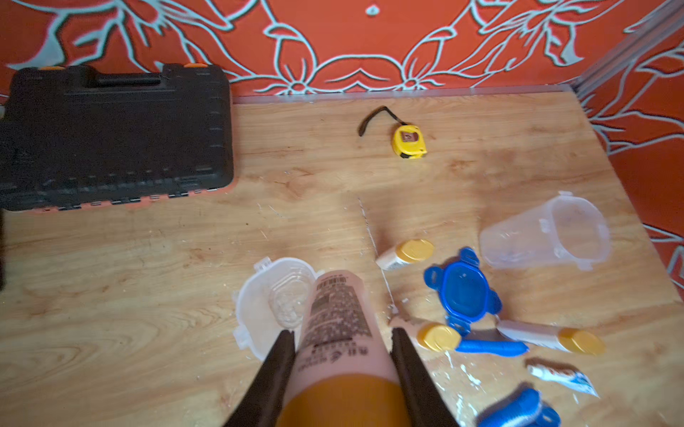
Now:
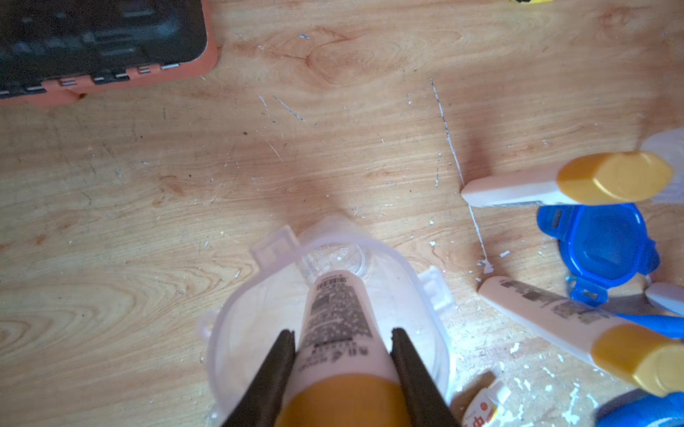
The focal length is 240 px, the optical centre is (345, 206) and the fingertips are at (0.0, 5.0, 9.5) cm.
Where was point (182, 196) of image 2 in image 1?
[202, 261]
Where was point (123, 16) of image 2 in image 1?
[196, 170]
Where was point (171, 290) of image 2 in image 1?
[185, 324]
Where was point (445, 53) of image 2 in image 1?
[365, 182]
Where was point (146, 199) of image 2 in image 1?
[179, 263]
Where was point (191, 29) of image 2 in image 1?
[227, 173]
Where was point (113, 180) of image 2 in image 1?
[161, 251]
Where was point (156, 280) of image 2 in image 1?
[176, 317]
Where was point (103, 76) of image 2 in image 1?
[174, 194]
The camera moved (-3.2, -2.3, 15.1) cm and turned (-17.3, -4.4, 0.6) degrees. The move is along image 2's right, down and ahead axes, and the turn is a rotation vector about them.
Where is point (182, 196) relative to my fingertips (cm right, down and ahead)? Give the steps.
Match in image 1: (202, 261)
Lens distortion: small
With the camera's turn undone = (202, 261) rotated by (17.3, 4.4, -0.6) degrees = (229, 188)
Shift in x = 229 − 182 = 47 px
Pixels from centre = 229 − 345 = -116 px
Depth = (focal length × move right − pixels from centre × move ahead) / shift = (240 × (-3.2) − (-116) × 15.1) / 47 = (-768 − (-1751.6)) / 47 = 983.6 / 47 = 20.9 cm
Right of the camera = (x − centre x) × depth / focal length = (182 − 345) × 20.9 / 240 = -14.2 cm
Down from the camera = (y − centre y) × depth / focal length = (196 − 206) × 20.9 / 240 = -0.9 cm
Offset = (right, down, depth) − fingertips = (-14.2, -0.9, 20.9) − (0.0, 5.0, 9.5) = (-14.2, -5.9, 11.4) cm
Between the fingers? no
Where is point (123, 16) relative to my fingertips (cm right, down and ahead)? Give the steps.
Match in image 1: (196, 170)
Lens distortion: small
With the camera's turn undone = (196, 170) rotated by (17.3, 4.4, -0.6) degrees = (207, 95)
Shift in x = 207 − 123 = 84 px
Pixels from centre = 207 − 345 = -138 px
Depth = (focal length × move right − pixels from centre × move ahead) / shift = (240 × (-3.2) − (-138) × 15.1) / 84 = (-768 − (-2083.8)) / 84 = 1315.8 / 84 = 15.7 cm
Right of the camera ≈ -14.6 cm
Down from the camera ≈ -11.7 cm
Offset = (right, down, depth) − fingertips = (-14.6, -11.7, 15.7) − (0.0, 5.0, 9.5) = (-14.6, -16.7, 6.2) cm
Between the fingers? no
